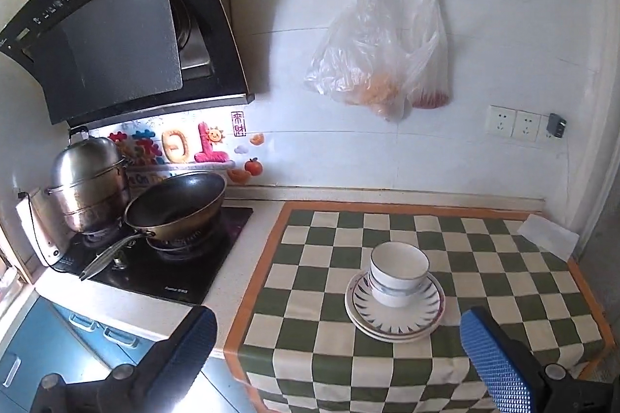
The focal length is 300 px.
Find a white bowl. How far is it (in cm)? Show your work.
Location: (398, 266)
Opposite edges: (370, 259), (427, 273)
Apparent size = √((427 - 370)² + (273 - 259)²) = 59 px
True size ≈ 10.9 cm
Distance from the camera = focal length × true size / apparent size = 300 × 10.9 / 59 = 55.4 cm
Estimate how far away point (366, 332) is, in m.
0.53
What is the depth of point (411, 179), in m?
0.90
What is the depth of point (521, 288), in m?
0.63
